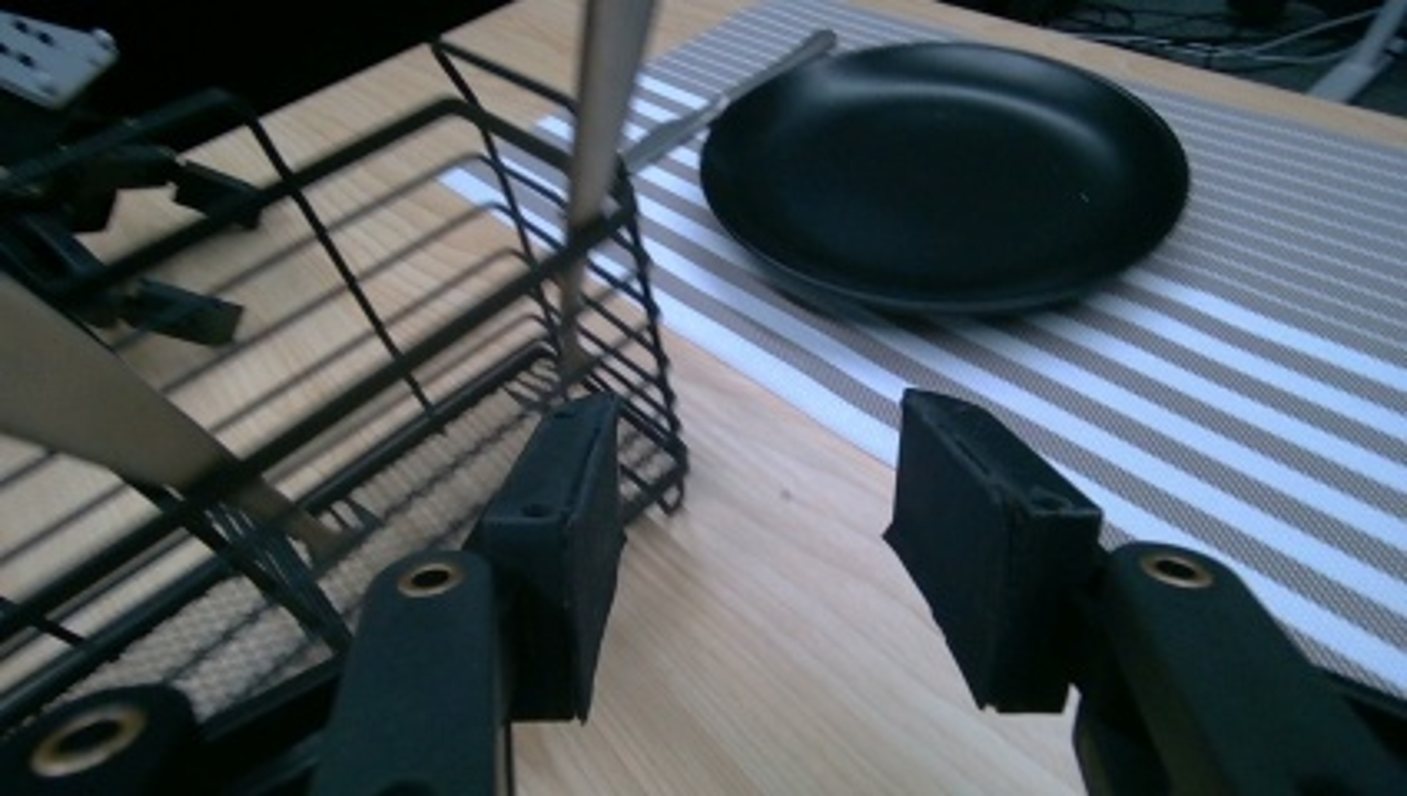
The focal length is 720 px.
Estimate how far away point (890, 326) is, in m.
0.297
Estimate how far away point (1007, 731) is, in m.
0.197
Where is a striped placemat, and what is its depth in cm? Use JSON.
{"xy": [1202, 389], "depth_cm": 26.2}
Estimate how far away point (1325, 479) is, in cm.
23.5
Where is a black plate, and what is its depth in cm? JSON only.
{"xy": [944, 177], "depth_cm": 34.4}
